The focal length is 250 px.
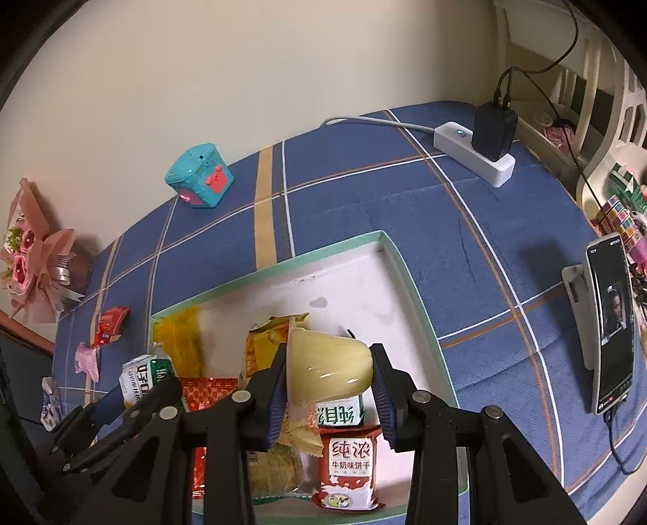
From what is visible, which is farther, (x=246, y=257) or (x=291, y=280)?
(x=246, y=257)

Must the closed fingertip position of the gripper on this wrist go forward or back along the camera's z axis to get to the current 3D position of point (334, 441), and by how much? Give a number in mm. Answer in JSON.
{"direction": "forward", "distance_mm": 24}

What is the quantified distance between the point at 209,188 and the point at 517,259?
41.3 cm

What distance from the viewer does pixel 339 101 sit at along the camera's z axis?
0.343 metres

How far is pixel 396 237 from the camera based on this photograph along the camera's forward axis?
0.794 ft

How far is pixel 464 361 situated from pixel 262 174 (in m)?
0.364

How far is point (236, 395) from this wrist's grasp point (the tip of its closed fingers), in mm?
64

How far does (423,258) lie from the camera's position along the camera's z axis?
22.6 cm

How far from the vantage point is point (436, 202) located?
25.0cm

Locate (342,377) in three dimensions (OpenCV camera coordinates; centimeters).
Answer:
(0.6, 3.7, 9.5)

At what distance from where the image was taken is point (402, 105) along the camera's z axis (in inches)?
14.13

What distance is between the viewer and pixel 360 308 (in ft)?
0.723

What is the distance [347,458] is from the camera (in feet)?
0.478

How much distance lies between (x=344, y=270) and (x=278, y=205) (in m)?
0.134

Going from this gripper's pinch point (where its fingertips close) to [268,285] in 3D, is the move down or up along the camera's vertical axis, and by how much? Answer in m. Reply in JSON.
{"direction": "up", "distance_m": 0.036}

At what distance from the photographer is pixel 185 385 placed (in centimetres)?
19.0

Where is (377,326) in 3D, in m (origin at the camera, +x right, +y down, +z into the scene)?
(0.043, 0.036, 0.210)

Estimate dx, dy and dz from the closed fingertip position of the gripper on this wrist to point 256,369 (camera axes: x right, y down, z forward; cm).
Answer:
(-4.9, 2.1, 2.8)

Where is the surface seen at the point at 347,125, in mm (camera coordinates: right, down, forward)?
(33, -273, 363)

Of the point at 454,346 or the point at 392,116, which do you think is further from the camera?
the point at 392,116

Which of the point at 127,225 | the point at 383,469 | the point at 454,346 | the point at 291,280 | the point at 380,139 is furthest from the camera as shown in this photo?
the point at 127,225

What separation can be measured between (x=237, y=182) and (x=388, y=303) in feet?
1.021

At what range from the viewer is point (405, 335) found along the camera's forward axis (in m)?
0.199

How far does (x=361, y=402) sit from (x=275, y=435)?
114mm

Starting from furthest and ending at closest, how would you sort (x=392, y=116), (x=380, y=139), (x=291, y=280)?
(x=392, y=116) → (x=380, y=139) → (x=291, y=280)

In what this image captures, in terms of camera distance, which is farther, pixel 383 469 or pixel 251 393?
pixel 383 469

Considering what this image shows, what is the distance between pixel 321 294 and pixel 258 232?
0.394ft
